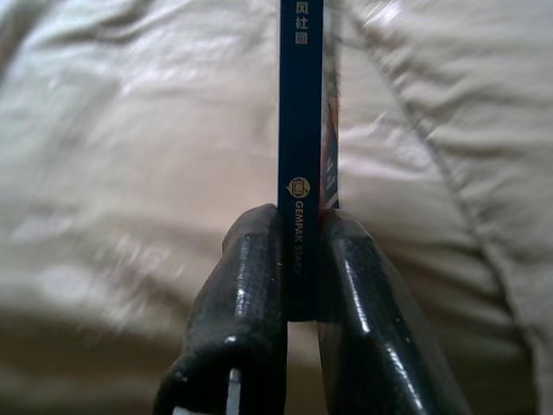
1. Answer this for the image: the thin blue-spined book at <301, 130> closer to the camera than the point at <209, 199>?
Yes
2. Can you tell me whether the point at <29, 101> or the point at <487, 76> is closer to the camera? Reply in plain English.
Comparing how far the point at <29, 101> and the point at <487, 76> are from the camera, the nearer is the point at <487, 76>.
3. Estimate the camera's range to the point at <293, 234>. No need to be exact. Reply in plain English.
The distance between the lens and the point at <293, 234> is 3 inches.
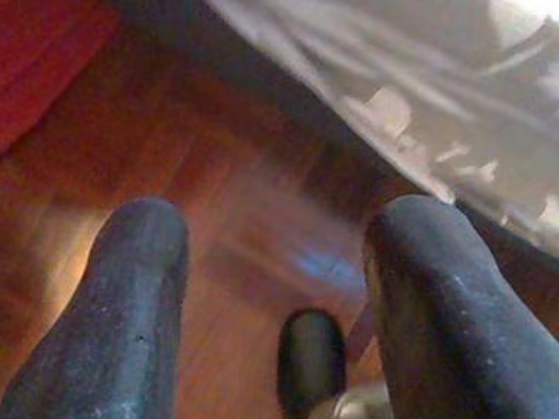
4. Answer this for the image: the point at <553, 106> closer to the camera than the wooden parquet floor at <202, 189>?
Yes
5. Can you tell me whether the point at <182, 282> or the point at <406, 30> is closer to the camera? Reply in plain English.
Comparing how far the point at <182, 282> and the point at <406, 30> are from the camera, the nearer is the point at <182, 282>.
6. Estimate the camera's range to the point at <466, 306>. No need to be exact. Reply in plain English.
The distance between the lens and the point at <466, 306> is 3 inches.
